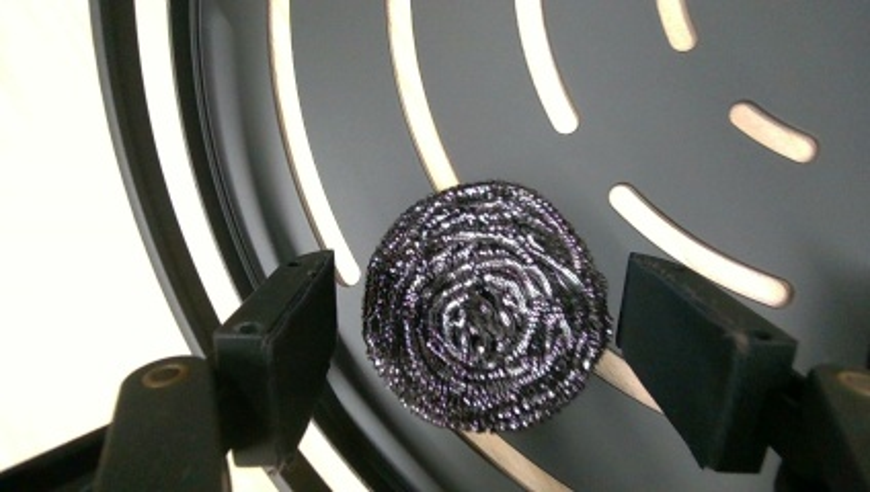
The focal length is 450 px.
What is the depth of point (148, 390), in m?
0.059
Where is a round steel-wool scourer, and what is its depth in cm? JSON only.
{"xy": [487, 318], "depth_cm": 9.6}
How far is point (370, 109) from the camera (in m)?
0.143
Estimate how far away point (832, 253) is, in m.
0.123
